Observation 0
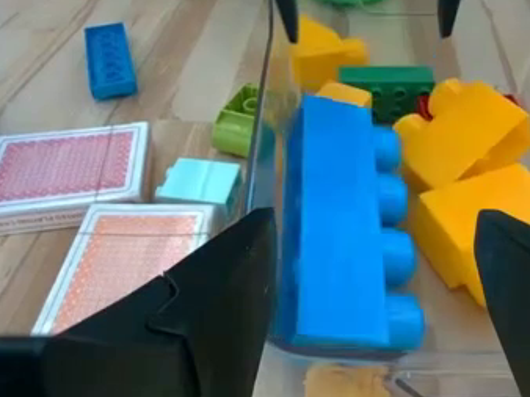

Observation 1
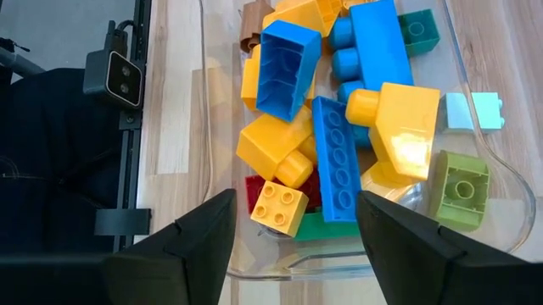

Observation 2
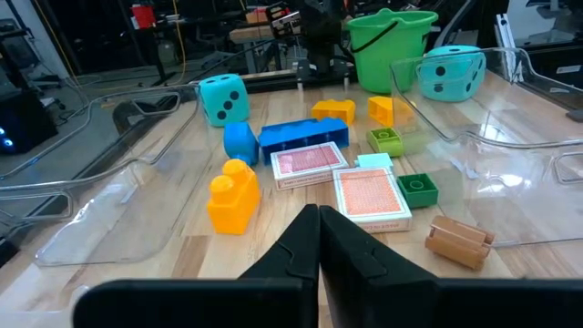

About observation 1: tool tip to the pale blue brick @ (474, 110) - 20.8 centimeters.
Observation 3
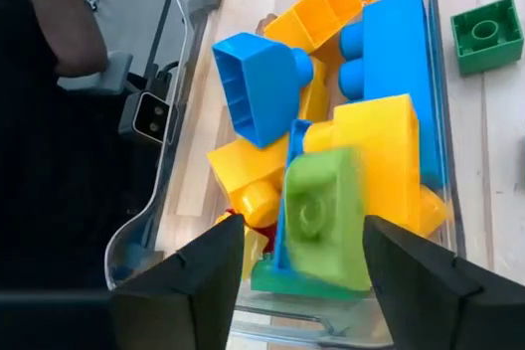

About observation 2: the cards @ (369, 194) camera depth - 30.8 centimeters.
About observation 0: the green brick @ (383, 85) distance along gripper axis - 22.3 centimeters.
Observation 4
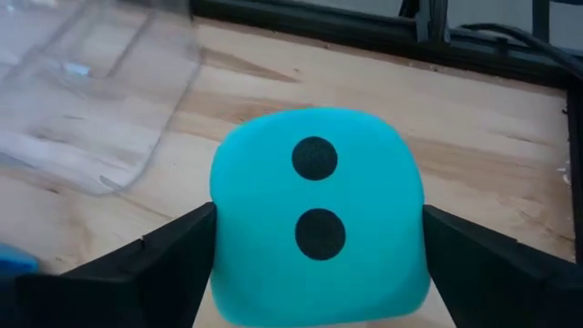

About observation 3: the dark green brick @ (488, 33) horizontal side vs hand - Right.
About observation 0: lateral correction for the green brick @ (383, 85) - Right.
